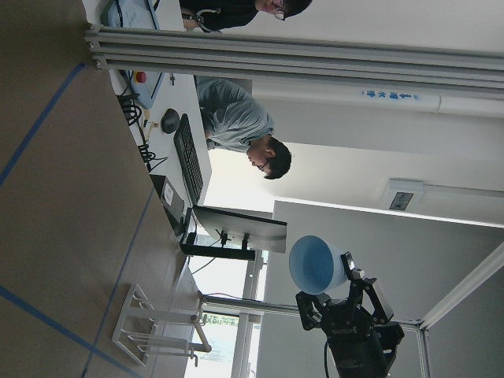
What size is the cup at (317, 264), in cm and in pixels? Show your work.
Real span: about 9.1 cm
Edges: (313, 235), (321, 293)
Span in the image = sqrt((321 - 313)^2 + (293 - 235)^2) = 59 px
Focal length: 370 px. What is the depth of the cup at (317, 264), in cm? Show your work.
Distance = focal length * real span / span in the image = 370 * 9.1 / 59 = 57.1 cm
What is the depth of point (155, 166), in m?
1.132
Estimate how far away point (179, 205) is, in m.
1.293
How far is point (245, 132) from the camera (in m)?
1.969
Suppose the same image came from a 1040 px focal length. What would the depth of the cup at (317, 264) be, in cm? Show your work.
Distance = focal length * real span / span in the image = 1040 * 9.1 / 59 = 160.4 cm
